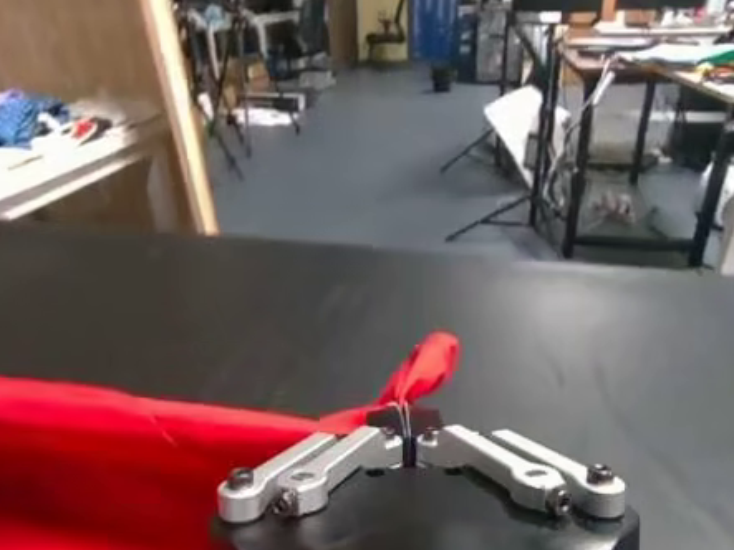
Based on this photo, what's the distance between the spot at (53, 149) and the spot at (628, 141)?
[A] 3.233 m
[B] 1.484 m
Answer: [A]
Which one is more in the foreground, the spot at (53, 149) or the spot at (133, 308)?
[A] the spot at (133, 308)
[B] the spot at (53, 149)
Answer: [A]
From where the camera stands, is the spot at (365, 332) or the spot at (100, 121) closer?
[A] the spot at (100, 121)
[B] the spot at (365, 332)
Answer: [B]
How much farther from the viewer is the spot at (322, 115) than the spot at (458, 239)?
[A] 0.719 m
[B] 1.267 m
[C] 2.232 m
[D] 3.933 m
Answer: [C]
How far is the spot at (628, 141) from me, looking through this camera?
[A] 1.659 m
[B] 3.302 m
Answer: [B]
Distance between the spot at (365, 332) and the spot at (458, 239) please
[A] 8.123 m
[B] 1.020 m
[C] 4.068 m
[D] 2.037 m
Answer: [D]
